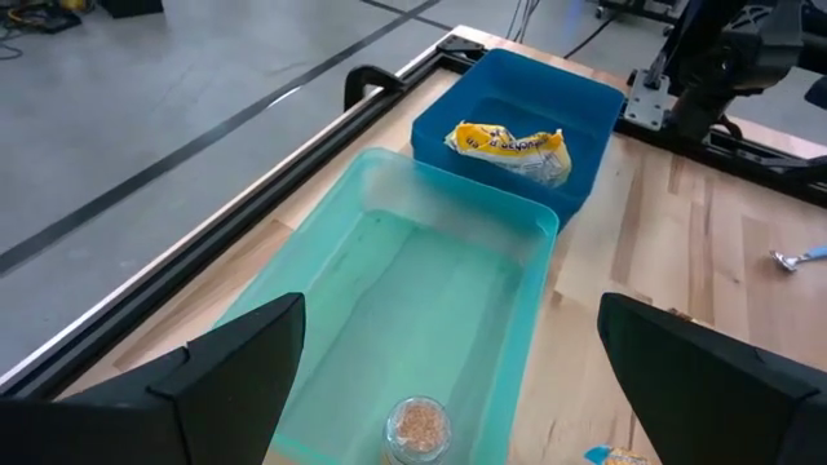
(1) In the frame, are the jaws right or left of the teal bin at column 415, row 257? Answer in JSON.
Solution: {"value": "right"}
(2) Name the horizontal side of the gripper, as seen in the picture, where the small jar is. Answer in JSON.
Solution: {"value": "left"}
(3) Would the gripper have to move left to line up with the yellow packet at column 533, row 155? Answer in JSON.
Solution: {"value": false}
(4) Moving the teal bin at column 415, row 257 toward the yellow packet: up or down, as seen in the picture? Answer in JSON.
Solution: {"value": "up"}
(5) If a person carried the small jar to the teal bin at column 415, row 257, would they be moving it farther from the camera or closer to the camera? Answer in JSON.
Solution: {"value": "farther"}
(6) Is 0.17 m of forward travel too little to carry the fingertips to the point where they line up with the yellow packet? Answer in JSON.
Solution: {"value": true}
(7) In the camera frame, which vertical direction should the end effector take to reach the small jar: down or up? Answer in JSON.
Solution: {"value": "down"}
